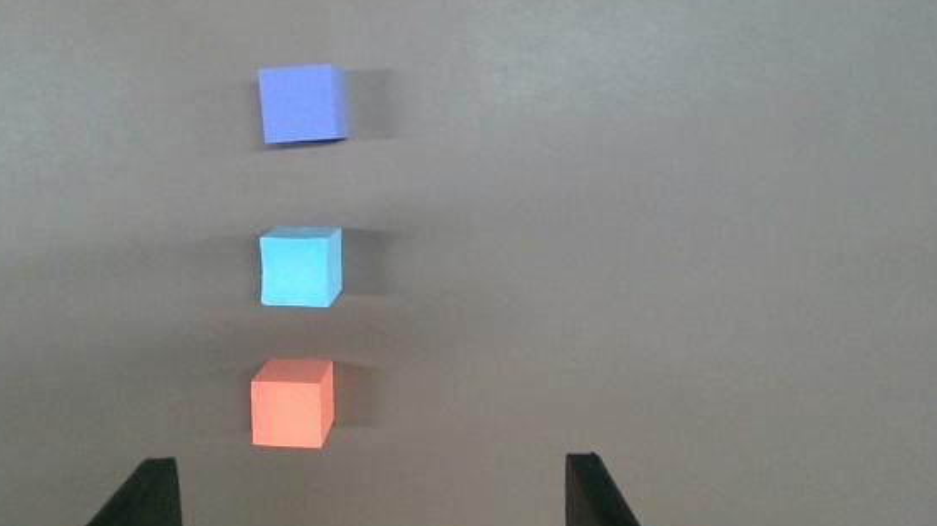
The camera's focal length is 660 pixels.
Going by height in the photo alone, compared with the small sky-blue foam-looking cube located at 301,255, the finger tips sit lower.
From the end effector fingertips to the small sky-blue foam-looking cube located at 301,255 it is 38.7 centimetres.
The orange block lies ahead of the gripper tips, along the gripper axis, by 39.4 centimetres.
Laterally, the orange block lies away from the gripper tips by 9.6 centimetres to the left.
